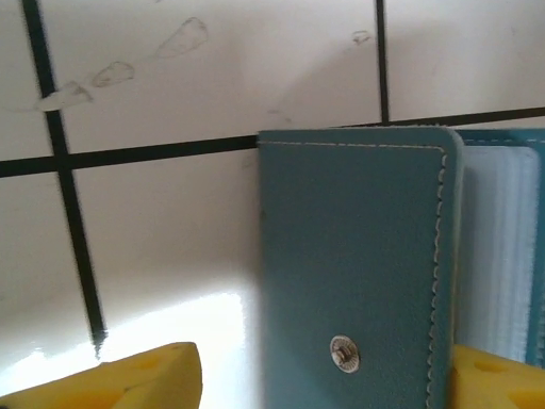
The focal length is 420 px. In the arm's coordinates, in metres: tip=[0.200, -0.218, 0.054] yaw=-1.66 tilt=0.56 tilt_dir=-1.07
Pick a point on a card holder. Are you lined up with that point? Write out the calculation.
Card holder: at (365, 221)
Where the gripper would land: (247, 296)
Error right in the picture ~ 0.010 m
Error up in the picture ~ 0.032 m
Picture right, in the arm's axes = (cos(yaw), sin(yaw)) = (cos(-1.66), sin(-1.66)) = (-0.089, -0.996)
Picture up, in the arm's axes = (-sin(yaw), cos(yaw)) = (0.996, -0.089)
Move = error right * picture right + error up * picture up = 0.010 * (-0.089, -0.996) + 0.032 * (0.996, -0.089) = (0.031, -0.013) m
New position = tip + move = (0.200, -0.218) + (0.031, -0.013) = (0.231, -0.231) m
Distance to move = sqrt(0.031**2 + (-0.013)**2) = 0.034 m
Lined up (within 0.02 m)? 0.034 >= 0.02, so no
